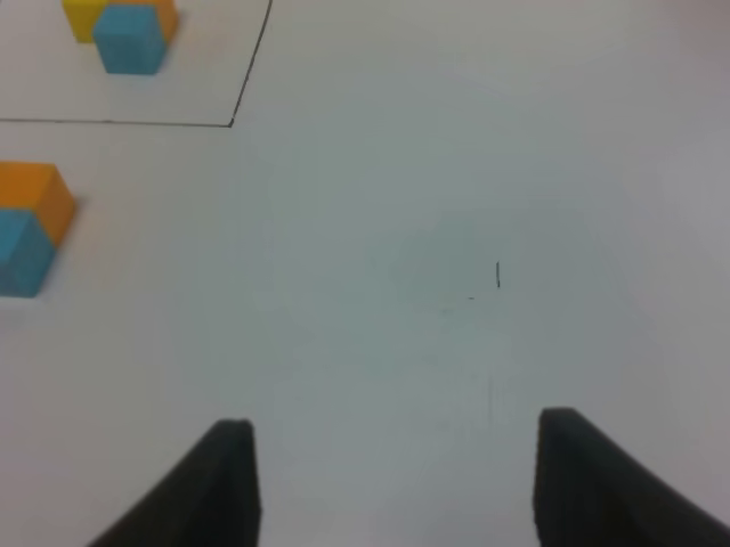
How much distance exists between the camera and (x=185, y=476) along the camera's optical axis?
96 mm

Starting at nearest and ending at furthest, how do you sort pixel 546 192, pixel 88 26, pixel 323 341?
pixel 323 341 → pixel 546 192 → pixel 88 26

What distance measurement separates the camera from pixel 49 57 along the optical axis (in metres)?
0.593

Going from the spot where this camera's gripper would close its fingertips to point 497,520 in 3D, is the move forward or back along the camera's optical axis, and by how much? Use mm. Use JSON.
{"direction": "forward", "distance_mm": 229}

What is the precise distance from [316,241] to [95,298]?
0.143m

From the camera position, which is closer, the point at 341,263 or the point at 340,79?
the point at 341,263

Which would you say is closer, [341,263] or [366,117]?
[341,263]

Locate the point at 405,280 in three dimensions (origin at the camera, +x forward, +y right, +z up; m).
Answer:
(0.443, 0.024, -0.004)

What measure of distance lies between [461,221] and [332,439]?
0.585 ft

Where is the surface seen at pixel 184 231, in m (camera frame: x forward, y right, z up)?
(0.470, -0.124, 0.029)

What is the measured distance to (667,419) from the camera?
1.251 feet

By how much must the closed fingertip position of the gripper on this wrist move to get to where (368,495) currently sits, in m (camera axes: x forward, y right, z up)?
(0.237, -0.002, -0.083)

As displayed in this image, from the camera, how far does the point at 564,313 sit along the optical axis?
425 mm

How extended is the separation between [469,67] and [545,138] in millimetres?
101

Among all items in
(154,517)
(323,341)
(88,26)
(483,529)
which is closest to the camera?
(154,517)

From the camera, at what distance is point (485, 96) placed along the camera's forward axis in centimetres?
55.6

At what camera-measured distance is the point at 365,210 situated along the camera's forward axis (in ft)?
1.576

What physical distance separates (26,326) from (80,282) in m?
0.041

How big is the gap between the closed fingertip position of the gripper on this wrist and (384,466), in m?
0.257

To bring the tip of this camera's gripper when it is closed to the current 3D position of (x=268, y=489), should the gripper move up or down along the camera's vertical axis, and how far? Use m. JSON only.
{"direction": "down", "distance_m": 0.081}

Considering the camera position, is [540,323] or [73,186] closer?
[540,323]

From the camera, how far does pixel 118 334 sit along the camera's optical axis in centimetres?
42.0

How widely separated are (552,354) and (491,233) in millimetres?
99

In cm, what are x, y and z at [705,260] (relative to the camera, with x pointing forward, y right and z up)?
(44.9, 21.6, 0.9)

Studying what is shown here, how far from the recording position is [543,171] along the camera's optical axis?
502 mm

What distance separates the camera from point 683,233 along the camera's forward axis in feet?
1.522

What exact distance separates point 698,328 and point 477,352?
0.437 ft
